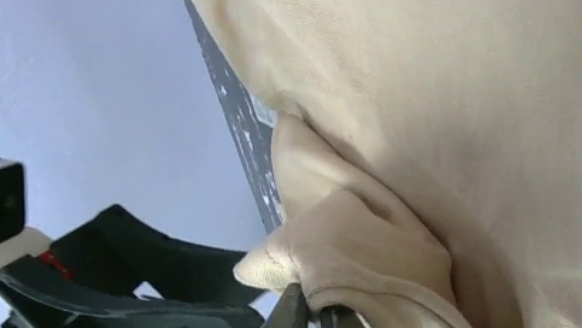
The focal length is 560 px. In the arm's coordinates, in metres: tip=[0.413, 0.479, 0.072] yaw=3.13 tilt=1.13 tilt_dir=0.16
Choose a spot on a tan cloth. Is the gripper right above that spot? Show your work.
Tan cloth: pixel (518, 60)
Spot straight below the gripper: (373, 264)
Error right in the picture ≈ -0.002 m
Error up in the picture ≈ 0.061 m
Picture right, in the arm's axes = (cos(yaw), sin(yaw)) = (cos(3.13), sin(3.13)) = (-1.000, 0.012)
Picture up, in the arm's axes = (-sin(yaw), cos(yaw)) = (-0.012, -1.000)
Move = error right × picture right + error up × picture up = -0.002 × (-1.000, 0.012) + 0.061 × (-0.012, -1.000) = (0.001, -0.061) m
Goal = tip + move = (0.413, 0.479) + (0.001, -0.061) = (0.414, 0.418) m
Distance to move = √(0.001² + (-0.061)²) = 0.061 m
Lined up (within 0.02 m)? 0.061 ≥ 0.02, so no
